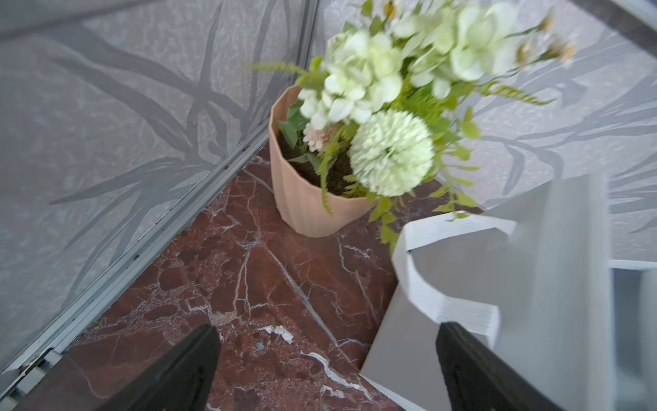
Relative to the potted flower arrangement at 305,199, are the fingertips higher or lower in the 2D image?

Lower.

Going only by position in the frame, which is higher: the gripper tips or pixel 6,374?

The gripper tips.

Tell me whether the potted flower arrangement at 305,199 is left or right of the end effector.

Left.

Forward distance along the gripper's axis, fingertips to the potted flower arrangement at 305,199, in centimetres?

20.0 centimetres.

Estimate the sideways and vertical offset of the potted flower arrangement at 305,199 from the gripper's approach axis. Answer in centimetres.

Left 2.7 centimetres; down 3.8 centimetres.

